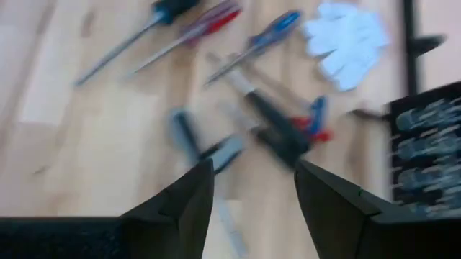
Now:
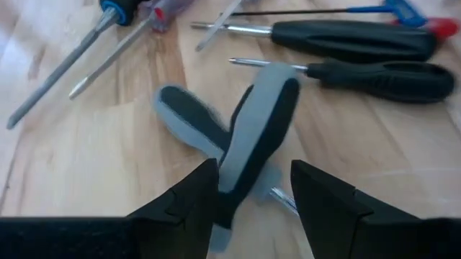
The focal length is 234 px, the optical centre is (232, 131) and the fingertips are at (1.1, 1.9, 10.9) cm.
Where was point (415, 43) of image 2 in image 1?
[299, 142]
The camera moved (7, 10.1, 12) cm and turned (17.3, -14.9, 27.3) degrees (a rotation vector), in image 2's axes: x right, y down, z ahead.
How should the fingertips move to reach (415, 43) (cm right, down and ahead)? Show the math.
Match in image 1: (299, 142)
Lens distortion: small
Without the rotation = (299, 142) rotated by (-17.3, 14.9, -27.3) degrees = (390, 165)
Parallax in y = 165 − 43 = 122 px
Pixels from centre = 165 − 131 = 34 px
Depth = (focal length × move down − pixels from centre × move ahead) ÷ parallax = (234 × 10.1 − 34 × 12) ÷ 122 = (2363.4 − 408) ÷ 122 = 1955.4 ÷ 122 = 16.0 cm
Right of the camera ≈ 12.7 cm
Down from the camera ≈ -6.1 cm
Offset = (right, down, depth) − fingertips = (12.7, -6.1, 16.0) − (1.1, 1.9, 10.9) = (11.6, -8.0, 5.1) cm
Between the fingers? no
